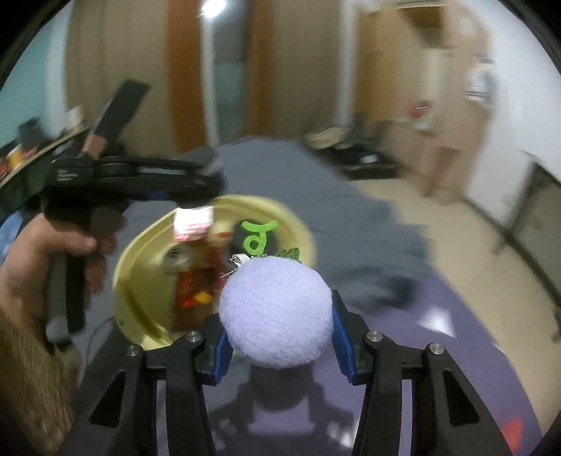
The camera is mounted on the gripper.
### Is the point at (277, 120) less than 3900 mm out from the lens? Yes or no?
Yes

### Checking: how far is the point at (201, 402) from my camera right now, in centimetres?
About 5.3 cm from the camera.

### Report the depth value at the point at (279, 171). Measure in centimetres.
That's 56.3 cm.

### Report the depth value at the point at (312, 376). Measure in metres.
I'd say 0.192 m.

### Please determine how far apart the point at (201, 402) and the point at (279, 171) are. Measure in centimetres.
That's roughly 56.4 cm.

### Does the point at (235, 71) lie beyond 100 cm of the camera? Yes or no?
Yes

